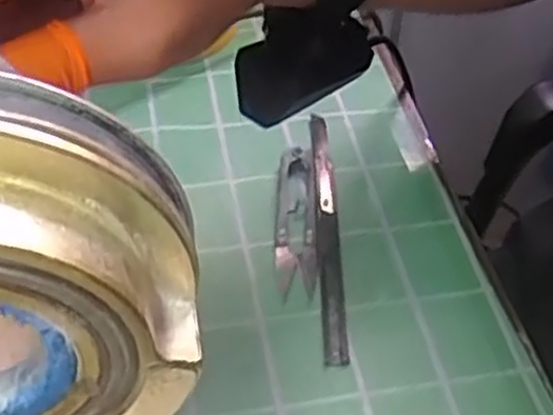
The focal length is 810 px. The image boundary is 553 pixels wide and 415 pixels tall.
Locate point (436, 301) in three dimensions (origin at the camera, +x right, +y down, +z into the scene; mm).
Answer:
(79, 47, 397)

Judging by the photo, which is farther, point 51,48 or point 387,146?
point 387,146

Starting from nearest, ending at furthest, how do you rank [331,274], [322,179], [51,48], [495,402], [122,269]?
[122,269] < [51,48] < [495,402] < [331,274] < [322,179]

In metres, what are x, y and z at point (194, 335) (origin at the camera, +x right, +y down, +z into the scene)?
(-0.022, 0.034, 0.215)

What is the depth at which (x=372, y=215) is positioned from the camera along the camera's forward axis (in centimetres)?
43.4

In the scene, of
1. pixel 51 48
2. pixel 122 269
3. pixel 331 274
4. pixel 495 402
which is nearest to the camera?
pixel 122 269

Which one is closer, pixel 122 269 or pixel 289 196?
pixel 122 269

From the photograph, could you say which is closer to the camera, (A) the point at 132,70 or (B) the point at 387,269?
(A) the point at 132,70

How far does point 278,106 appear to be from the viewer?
1.172 feet

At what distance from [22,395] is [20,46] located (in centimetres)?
10.3

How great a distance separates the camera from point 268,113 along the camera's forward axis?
0.36 m

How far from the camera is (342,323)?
387 mm

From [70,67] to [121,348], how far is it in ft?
0.31

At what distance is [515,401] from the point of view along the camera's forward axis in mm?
360

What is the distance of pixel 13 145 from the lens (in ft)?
0.57

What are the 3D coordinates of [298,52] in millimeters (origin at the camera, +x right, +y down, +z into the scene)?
(10, -66, 348)

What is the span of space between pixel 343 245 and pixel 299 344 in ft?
0.21

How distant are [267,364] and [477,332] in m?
0.10

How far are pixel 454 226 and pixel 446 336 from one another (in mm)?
70

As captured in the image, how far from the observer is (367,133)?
481mm

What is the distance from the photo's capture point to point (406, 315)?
39.1cm

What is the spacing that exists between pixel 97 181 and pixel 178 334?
5.1cm

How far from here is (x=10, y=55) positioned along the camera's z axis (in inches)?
9.64
